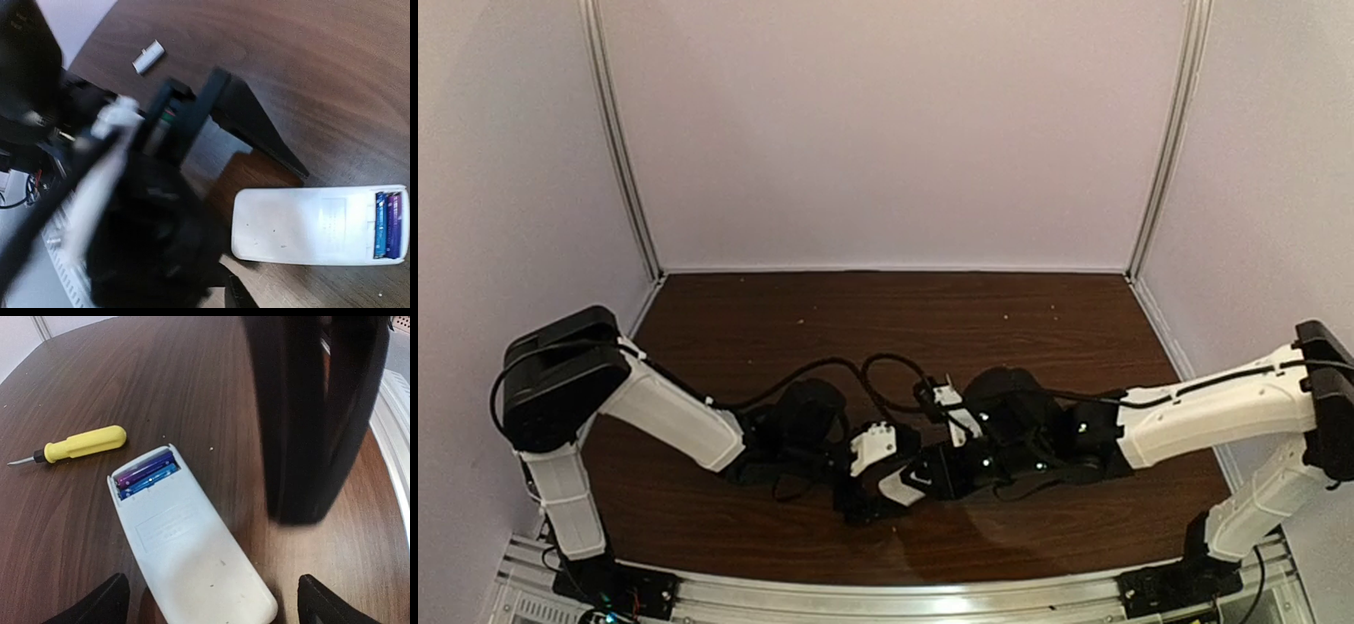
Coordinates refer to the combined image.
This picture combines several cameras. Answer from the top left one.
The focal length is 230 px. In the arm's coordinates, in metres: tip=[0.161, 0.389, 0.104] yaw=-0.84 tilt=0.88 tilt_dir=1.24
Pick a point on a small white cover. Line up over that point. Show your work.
Small white cover: pixel (149, 57)
Spot straight below the gripper: (258, 263)
Offset right in the image ≈ -0.120 m
Offset up in the image ≈ 0.258 m
Image right, in the arm's axes = (cos(yaw), sin(yaw)) = (cos(-0.84), sin(-0.84)) = (0.667, -0.745)
Image up, in the arm's axes = (-sin(yaw), cos(yaw)) = (0.745, 0.667)
Move = offset right * image right + offset up * image up = -0.120 * (0.667, -0.745) + 0.258 * (0.745, 0.667) = (0.112, 0.261) m
Goal = tip + move = (0.161, 0.389) + (0.112, 0.261) = (0.273, 0.650) m
Length of the move = sqrt(0.112^2 + 0.261^2) = 0.284 m
Already lined up (within 0.02 m)? 0.284 >= 0.02, so no
